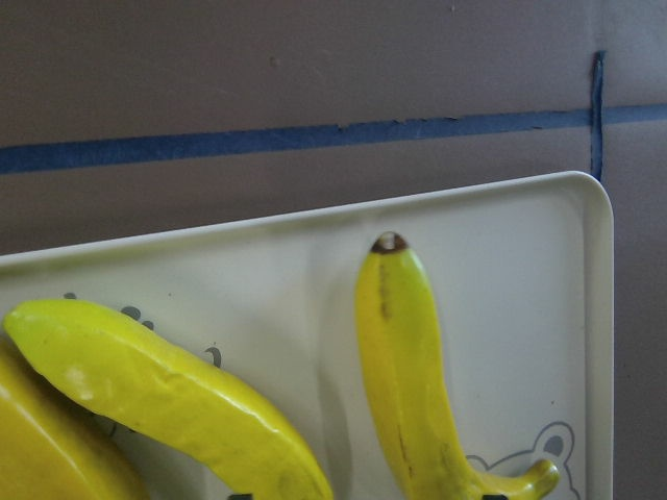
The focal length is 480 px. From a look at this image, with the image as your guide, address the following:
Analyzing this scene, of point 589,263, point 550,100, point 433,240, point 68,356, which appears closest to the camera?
point 68,356

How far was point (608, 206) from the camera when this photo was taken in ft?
0.946

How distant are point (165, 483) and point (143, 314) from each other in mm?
79

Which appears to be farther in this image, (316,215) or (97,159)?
(316,215)

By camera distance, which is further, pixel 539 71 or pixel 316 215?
pixel 539 71

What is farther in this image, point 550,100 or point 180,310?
point 550,100

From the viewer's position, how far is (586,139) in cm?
28.6

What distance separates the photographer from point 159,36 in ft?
0.625

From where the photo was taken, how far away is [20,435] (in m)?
0.164

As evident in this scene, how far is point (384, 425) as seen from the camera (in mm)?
236

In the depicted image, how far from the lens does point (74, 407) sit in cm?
18.5

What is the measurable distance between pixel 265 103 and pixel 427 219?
0.098 metres

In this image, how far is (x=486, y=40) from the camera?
0.250m

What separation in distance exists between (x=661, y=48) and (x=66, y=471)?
0.387 m

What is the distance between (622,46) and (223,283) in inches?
10.69

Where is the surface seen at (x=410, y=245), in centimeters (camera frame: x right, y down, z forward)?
(3.8, -0.4, 24.5)

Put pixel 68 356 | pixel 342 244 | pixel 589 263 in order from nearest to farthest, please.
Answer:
pixel 68 356, pixel 342 244, pixel 589 263

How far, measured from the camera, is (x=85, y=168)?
18.6 centimetres

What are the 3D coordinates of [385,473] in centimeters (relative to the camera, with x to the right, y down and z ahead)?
(2.7, 11.7, 25.7)

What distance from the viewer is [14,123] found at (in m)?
0.175

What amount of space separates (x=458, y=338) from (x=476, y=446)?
0.224 ft

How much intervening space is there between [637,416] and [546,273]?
0.468 feet

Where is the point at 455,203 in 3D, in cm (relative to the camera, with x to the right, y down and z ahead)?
(6.3, -2.6, 25.2)
